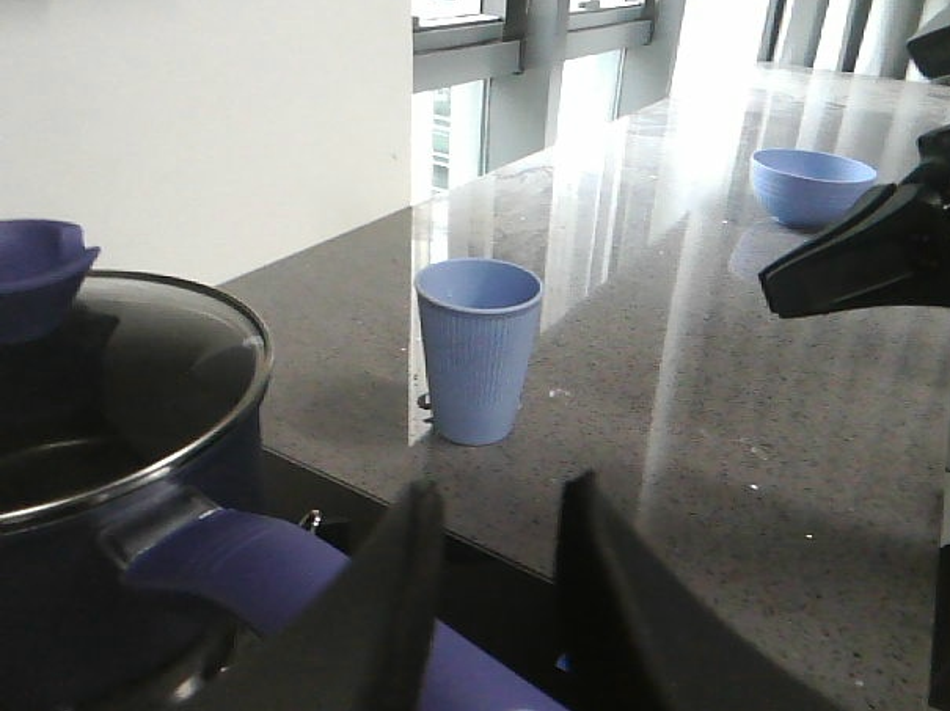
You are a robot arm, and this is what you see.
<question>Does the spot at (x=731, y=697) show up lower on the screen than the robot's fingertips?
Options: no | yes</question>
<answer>yes</answer>
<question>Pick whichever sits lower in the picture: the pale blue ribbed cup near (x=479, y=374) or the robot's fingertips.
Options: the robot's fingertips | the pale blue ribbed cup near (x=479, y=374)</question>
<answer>the robot's fingertips</answer>
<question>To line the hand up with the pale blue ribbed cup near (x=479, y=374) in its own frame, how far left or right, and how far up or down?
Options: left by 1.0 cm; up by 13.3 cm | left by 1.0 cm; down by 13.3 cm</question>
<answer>left by 1.0 cm; down by 13.3 cm</answer>
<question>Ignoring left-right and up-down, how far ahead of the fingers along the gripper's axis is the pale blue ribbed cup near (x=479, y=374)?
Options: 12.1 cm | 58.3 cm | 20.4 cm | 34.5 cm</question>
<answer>34.5 cm</answer>
